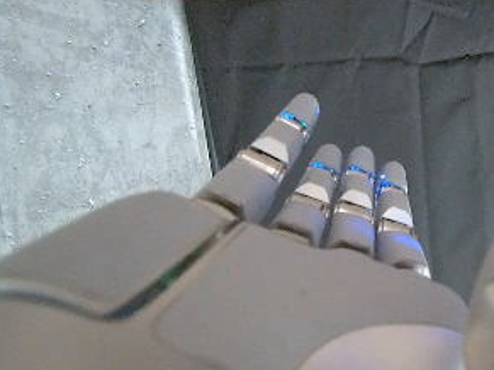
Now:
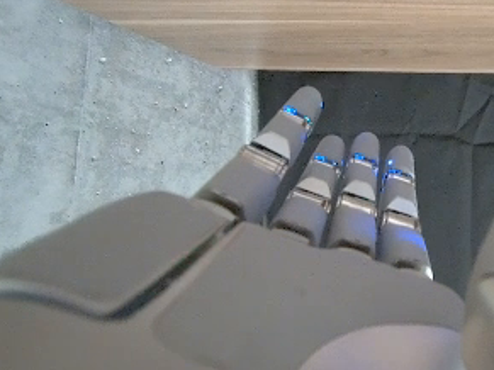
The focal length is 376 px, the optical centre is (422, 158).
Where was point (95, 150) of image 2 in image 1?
[8, 96]
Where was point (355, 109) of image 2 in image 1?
[294, 37]
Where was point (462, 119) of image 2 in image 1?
[406, 40]
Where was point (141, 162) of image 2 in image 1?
[65, 106]
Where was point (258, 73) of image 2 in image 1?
[184, 3]
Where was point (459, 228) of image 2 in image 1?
[411, 148]
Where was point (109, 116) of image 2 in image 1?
[15, 58]
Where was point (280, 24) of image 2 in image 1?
out of view
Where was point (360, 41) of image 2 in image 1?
out of view
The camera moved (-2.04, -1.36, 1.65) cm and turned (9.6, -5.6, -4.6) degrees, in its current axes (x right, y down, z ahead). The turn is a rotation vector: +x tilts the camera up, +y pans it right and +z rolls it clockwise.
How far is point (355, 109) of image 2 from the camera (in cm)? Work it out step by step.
Same point in image 1: (294, 37)
Lens distortion: small, but non-square pixels can throw off triangulation
Estimated depth ≈ 62.6 cm
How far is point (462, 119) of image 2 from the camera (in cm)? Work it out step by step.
Same point in image 1: (406, 40)
Lens distortion: small, but non-square pixels can throw off triangulation
Estimated depth ≈ 60.1 cm
